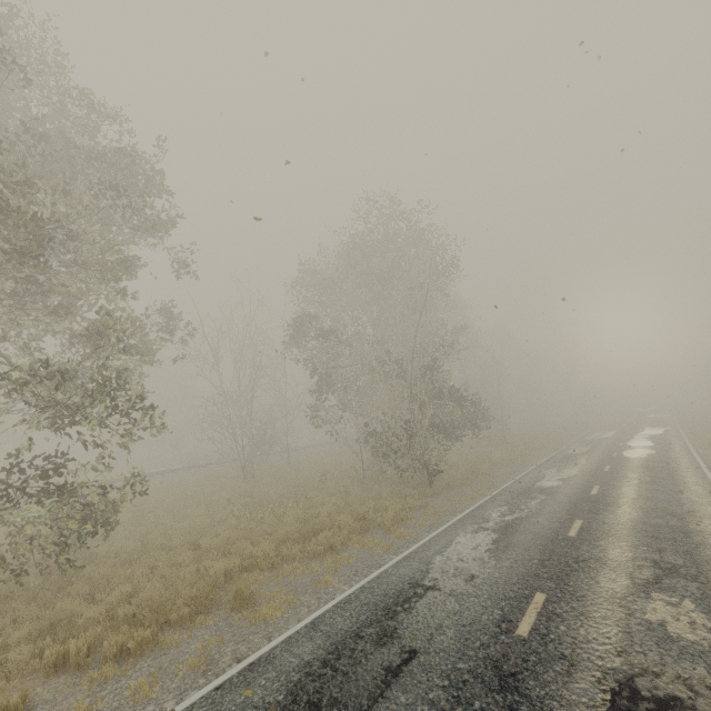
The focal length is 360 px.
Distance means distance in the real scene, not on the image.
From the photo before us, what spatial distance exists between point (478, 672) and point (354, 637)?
2116 millimetres

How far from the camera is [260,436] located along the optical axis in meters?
26.1

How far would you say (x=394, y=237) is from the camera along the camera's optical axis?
1988cm

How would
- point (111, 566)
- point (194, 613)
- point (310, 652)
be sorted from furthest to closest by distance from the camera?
point (111, 566) > point (194, 613) > point (310, 652)

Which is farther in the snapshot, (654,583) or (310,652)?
(654,583)

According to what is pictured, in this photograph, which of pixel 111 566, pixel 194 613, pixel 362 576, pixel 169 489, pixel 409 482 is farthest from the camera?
pixel 169 489

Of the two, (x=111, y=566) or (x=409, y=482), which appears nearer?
(x=111, y=566)

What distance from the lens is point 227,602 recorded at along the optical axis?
8.23 metres

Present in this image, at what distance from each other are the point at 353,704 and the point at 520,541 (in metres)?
6.60

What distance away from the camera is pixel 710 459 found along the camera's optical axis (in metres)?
18.9

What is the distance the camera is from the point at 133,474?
32.7 feet

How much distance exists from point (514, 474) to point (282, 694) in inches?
694

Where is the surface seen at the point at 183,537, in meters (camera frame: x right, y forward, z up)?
(-5.94, 12.30, -6.29)

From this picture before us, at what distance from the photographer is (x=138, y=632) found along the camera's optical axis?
6730mm

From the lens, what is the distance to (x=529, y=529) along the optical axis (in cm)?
1035

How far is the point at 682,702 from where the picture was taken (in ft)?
13.9

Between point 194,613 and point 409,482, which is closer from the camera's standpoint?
point 194,613

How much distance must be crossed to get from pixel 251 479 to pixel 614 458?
2322cm

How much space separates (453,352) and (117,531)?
68.2 feet

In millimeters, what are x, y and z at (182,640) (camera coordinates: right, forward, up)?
(-3348, 6891, -5523)
